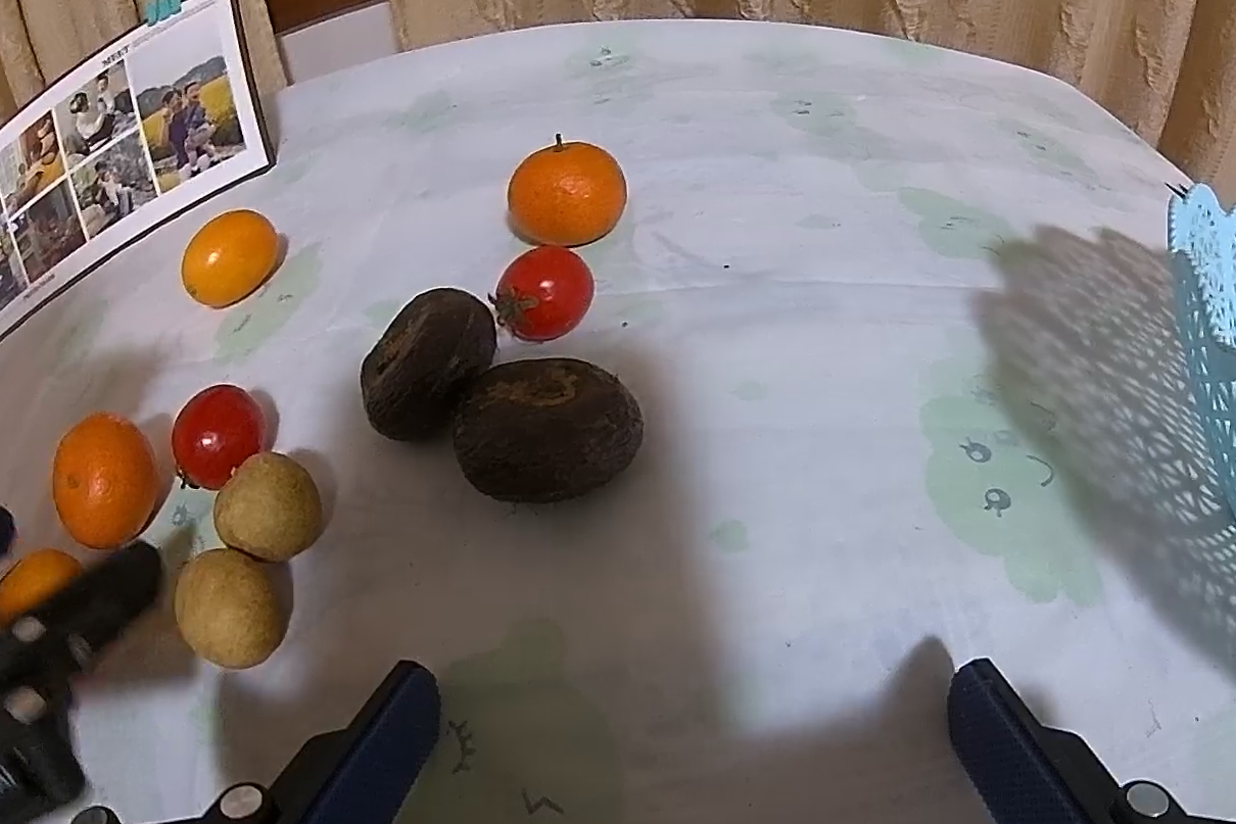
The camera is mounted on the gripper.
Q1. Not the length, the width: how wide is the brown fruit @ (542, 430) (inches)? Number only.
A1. 1.6

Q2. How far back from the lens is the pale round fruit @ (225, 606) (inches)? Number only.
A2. 4.0

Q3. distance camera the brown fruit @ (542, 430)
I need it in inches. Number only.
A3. 4.8

